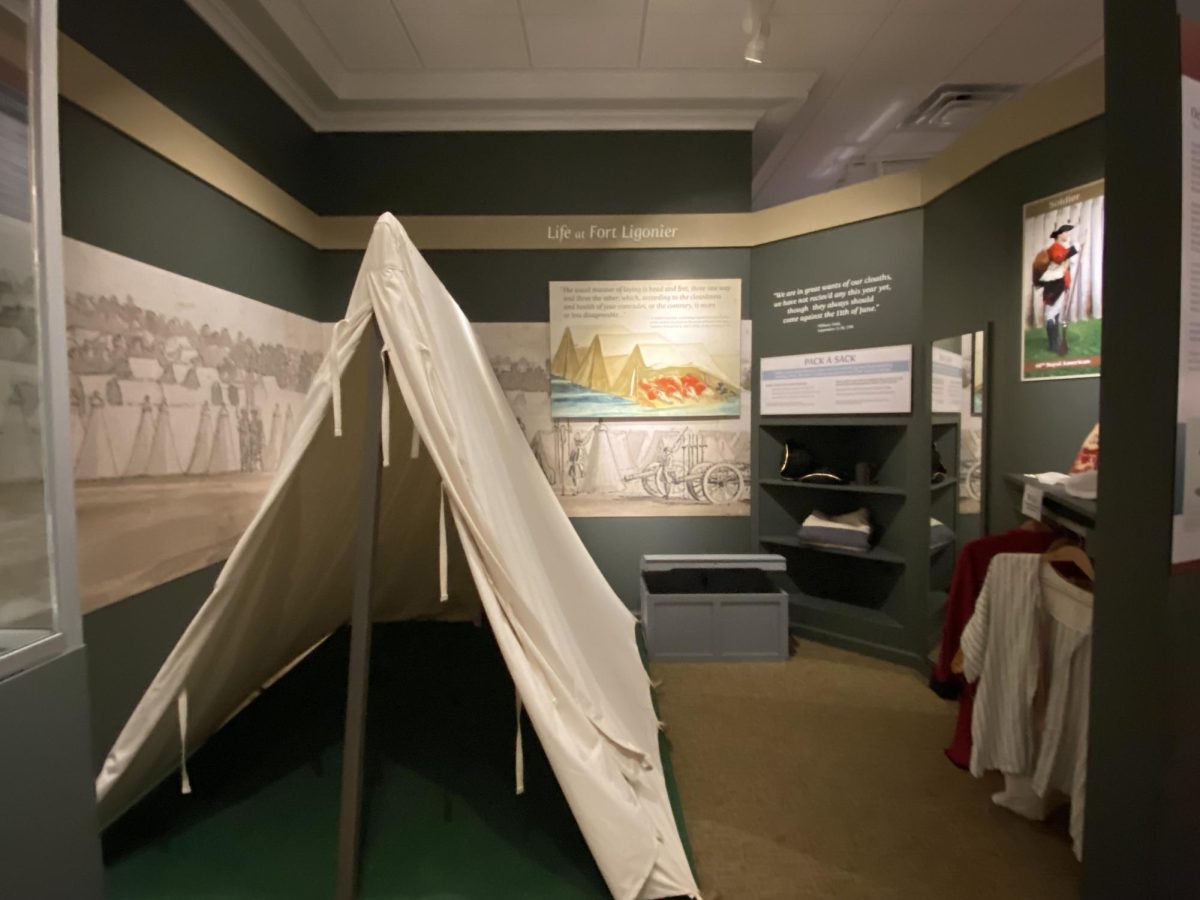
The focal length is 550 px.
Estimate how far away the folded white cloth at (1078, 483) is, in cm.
161.2
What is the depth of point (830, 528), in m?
2.96
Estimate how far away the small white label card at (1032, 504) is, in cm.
183.8
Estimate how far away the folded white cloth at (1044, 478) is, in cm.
194.1
